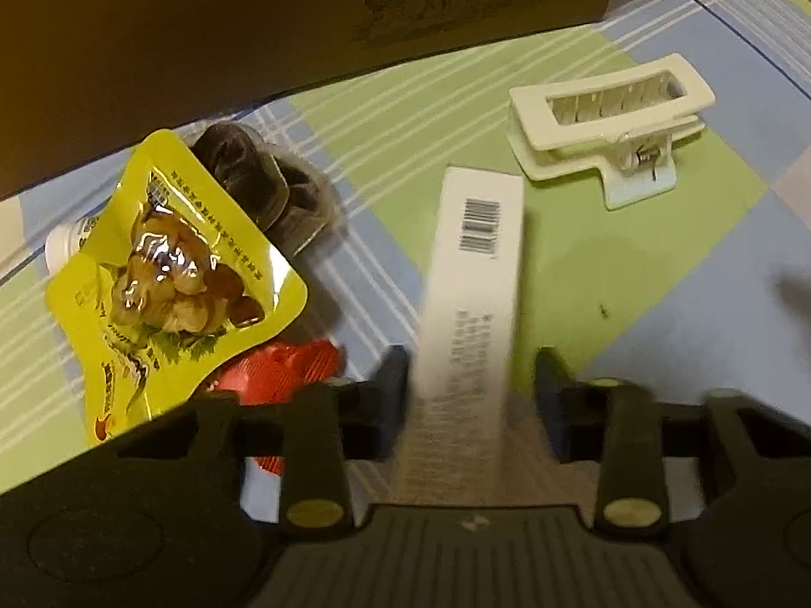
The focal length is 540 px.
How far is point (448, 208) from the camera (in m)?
0.160
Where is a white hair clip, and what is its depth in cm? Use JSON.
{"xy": [607, 121], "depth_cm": 19.6}
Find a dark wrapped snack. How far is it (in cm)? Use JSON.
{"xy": [265, 179], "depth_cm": 17.4}
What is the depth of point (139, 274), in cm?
14.8
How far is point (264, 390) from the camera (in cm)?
15.2
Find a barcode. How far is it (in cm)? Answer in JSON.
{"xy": [480, 226], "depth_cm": 15.8}
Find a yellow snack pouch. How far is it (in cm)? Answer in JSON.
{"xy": [163, 274], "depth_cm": 14.9}
